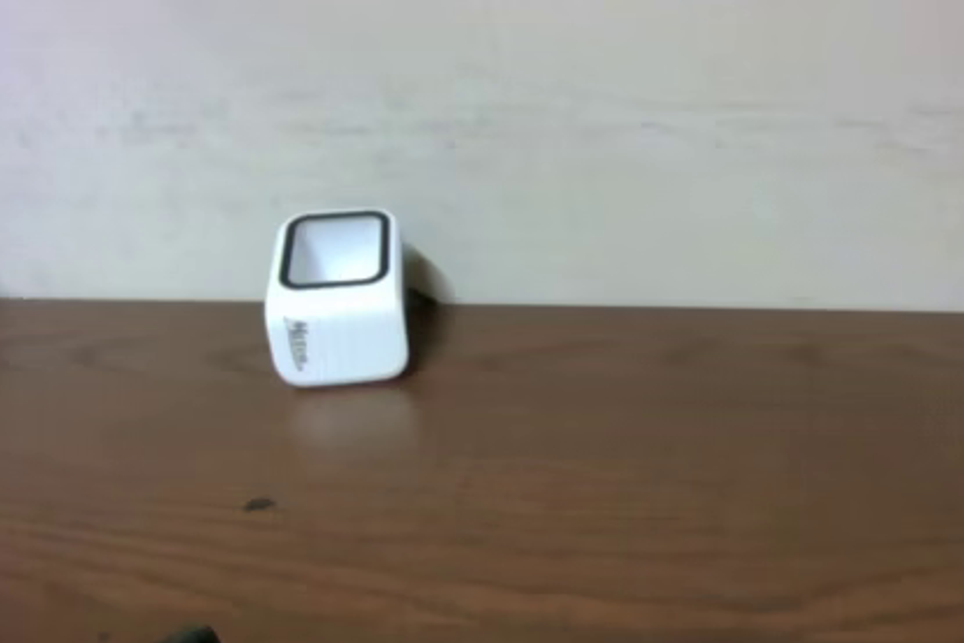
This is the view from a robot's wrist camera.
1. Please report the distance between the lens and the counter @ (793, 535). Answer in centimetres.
37.0cm
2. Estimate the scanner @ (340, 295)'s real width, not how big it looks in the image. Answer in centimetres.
8.6cm
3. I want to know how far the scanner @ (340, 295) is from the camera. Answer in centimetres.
48.3cm
